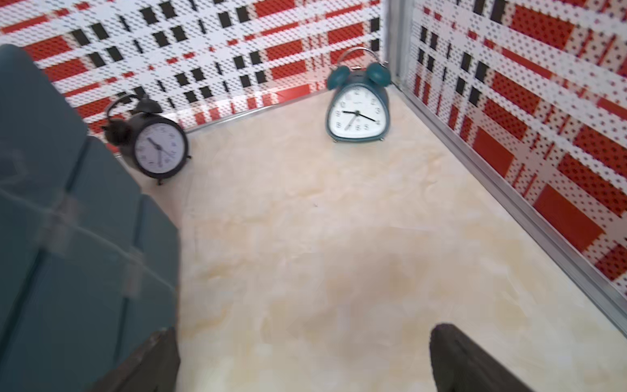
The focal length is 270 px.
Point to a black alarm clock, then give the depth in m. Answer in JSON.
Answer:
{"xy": [155, 148], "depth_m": 0.393}

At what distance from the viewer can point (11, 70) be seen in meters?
0.168

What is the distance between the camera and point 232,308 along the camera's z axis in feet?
0.913

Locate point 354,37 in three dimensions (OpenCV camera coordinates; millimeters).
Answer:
(74, -274, 510)

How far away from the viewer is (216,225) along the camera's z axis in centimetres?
35.3

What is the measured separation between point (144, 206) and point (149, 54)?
0.307m

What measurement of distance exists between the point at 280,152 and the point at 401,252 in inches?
9.01

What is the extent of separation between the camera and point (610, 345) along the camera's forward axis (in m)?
0.221

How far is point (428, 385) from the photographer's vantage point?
219 millimetres

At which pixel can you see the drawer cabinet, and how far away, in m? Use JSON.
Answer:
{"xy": [13, 227], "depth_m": 0.140}

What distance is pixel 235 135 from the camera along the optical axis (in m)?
0.475

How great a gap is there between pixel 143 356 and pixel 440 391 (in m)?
0.095

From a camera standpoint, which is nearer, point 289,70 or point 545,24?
point 545,24

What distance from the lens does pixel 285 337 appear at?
25.3 centimetres

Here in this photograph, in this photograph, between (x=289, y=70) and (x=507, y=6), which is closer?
(x=507, y=6)

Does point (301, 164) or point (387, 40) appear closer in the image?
point (301, 164)

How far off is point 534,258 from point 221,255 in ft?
1.063

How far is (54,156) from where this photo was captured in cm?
18.2

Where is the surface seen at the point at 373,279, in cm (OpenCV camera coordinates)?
(5.9, 7.8, 27.8)
